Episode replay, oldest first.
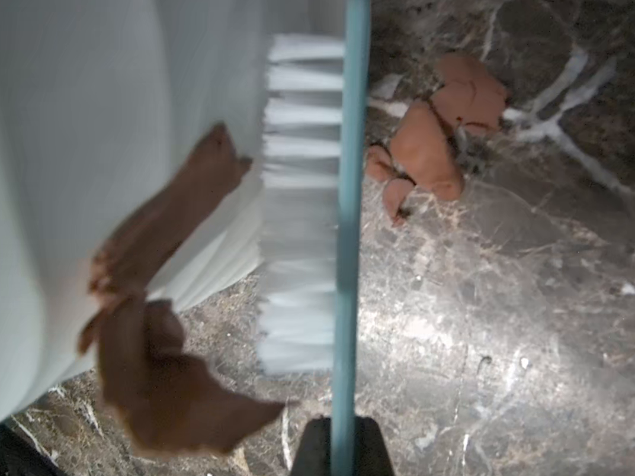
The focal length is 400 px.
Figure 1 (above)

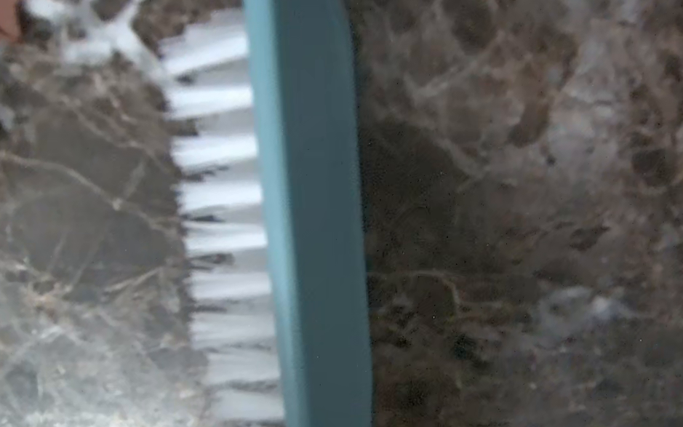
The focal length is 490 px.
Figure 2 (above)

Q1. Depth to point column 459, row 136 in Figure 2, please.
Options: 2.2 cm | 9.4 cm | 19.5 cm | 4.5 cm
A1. 9.4 cm

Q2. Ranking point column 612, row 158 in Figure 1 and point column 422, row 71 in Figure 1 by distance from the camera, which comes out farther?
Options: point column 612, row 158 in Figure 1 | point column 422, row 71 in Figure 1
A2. point column 422, row 71 in Figure 1

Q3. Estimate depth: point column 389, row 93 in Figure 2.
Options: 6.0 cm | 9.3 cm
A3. 9.3 cm

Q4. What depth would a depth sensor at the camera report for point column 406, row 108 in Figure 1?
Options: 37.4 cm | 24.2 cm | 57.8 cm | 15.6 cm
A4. 15.6 cm

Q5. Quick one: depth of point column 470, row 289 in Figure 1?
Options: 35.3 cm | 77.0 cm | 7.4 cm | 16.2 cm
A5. 16.2 cm

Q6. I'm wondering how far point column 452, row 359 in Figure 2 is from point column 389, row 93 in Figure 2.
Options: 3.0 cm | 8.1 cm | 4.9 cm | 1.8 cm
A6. 4.9 cm

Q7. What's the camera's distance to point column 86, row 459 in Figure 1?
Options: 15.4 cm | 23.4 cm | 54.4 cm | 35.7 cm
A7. 35.7 cm

